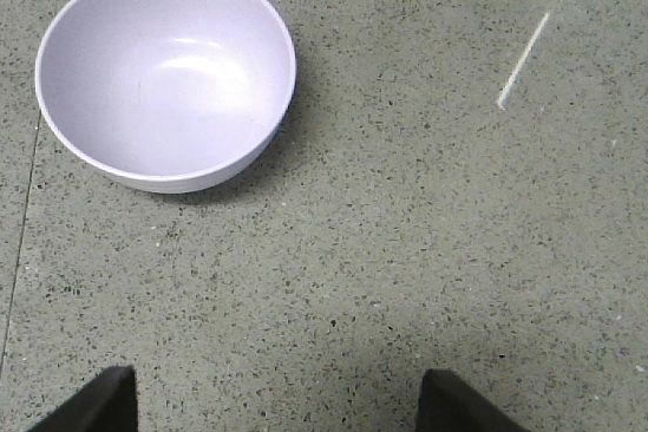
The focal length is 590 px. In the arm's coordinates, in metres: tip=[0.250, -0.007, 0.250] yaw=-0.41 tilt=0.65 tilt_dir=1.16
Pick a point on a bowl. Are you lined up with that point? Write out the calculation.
Bowl: at (168, 93)
Going straight down, the gripper lands at: (273, 425)
Error right in the picture ≈ -0.065 m
Error up in the picture ≈ 0.191 m
Picture right, in the arm's axes = (cos(yaw), sin(yaw)) = (cos(-0.41), sin(-0.41)) = (0.917, -0.399)
Picture up, in the arm's axes = (-sin(yaw), cos(yaw)) = (0.399, 0.917)
Move = error right · picture right + error up · picture up = -0.065 · (0.917, -0.399) + 0.191 · (0.399, 0.917) = (0.017, 0.201) m
New position = tip + move = (0.250, -0.007) + (0.017, 0.201) = (0.267, 0.194) m
Distance to move = √(0.017² + 0.201²) = 0.202 m
Lined up (within 0.02 m)? 0.202 ≥ 0.02, so no
